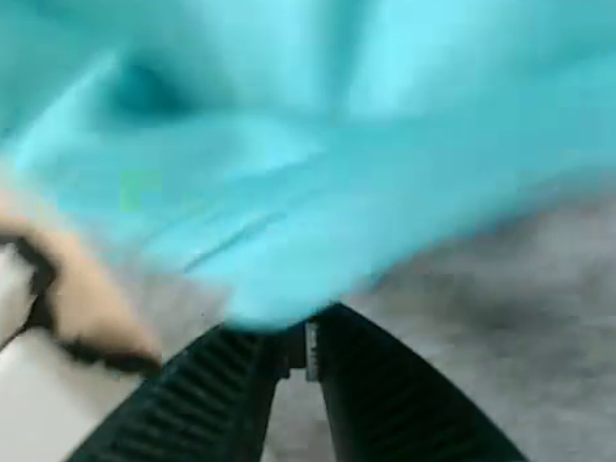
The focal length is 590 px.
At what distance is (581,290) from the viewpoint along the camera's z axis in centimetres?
11.4

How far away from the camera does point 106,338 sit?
0.190m

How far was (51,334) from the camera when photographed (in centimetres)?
19.9

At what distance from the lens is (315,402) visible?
0.548ft

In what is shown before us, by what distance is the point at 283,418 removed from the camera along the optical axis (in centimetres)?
17.8

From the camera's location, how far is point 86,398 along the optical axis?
19.0cm

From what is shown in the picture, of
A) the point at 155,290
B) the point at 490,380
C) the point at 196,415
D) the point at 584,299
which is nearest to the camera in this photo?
the point at 196,415

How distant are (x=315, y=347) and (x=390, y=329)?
0.027 m

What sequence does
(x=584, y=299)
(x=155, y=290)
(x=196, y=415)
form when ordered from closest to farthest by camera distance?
1. (x=196, y=415)
2. (x=584, y=299)
3. (x=155, y=290)

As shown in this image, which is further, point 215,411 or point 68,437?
point 68,437

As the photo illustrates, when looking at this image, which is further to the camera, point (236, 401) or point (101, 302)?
point (101, 302)

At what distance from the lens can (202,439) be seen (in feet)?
0.297

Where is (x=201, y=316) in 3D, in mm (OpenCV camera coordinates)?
(-29, 23, 164)

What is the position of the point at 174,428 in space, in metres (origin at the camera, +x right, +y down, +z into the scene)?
(-0.020, 0.030, 0.093)

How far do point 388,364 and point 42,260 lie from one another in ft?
0.382

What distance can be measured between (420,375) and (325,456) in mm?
90

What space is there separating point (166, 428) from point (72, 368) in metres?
0.112

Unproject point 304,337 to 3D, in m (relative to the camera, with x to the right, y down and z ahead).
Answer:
(-0.001, 0.022, 0.122)

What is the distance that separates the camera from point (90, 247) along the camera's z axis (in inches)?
6.49

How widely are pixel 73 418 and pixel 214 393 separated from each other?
10.8 cm

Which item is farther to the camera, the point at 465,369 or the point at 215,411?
the point at 465,369

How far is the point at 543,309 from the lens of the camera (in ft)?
0.395

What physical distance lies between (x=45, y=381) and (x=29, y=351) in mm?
10
